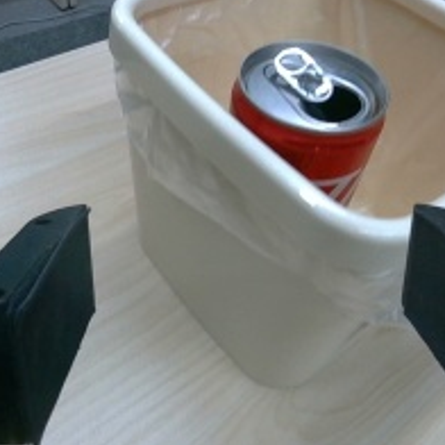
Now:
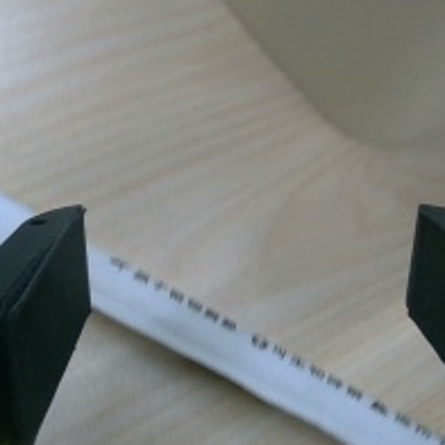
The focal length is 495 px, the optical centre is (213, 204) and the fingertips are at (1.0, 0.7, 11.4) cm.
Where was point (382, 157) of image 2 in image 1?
[286, 400]
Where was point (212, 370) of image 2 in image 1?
out of view
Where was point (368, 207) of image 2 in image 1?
out of view
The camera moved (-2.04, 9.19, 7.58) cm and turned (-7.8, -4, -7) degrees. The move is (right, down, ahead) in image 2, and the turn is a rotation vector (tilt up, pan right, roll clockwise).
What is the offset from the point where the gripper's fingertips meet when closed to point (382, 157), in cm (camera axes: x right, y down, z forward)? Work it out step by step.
Same point in image 1: (286, 400)
Lens distortion: small
Without the rotation = (286, 400) rotated by (7.8, 4, 7) degrees = (298, 337)
Shift in y = 337 - 157 = 180 px
Pixels from centre = 337 - 204 = 133 px
Depth = (focal length × move down - pixels from centre × move ahead) / shift = (495 × 9.19 - 133 × 7.58) / 180 = (4549.05 - 1008.14) / 180 = 3540.91 / 180 = 19.7 cm
Right of the camera = (x - centre x) × depth / focal length = (382 - 213) × 19.7 / 495 = 6.7 cm
Down from the camera = (y - centre y) × depth / focal length = (157 - 204) × 19.7 / 495 = -1.9 cm
Offset = (right, down, depth) - fingertips = (6.7, -1.9, 19.7) - (1.0, 0.7, 11.4) = (5.7, -2.6, 8.3) cm
Between the fingers? no
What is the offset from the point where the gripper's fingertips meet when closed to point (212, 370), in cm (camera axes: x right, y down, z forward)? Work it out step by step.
Same point in image 1: out of view, so can't triangulate
Depth by eye ≈ 14.5 cm
Right of the camera = (x - centre x) × depth / focal length = (212 - 213) × 14.5 / 495 = 0.0 cm
Down from the camera = (y - centre y) × depth / focal length = (370 - 204) × 14.5 / 495 = 4.9 cm
Offset = (right, down, depth) - fingertips = (0.0, 4.9, 14.5) - (1.0, 0.7, 11.4) = (-1.0, 4.2, 3.1) cm
Between the fingers? no
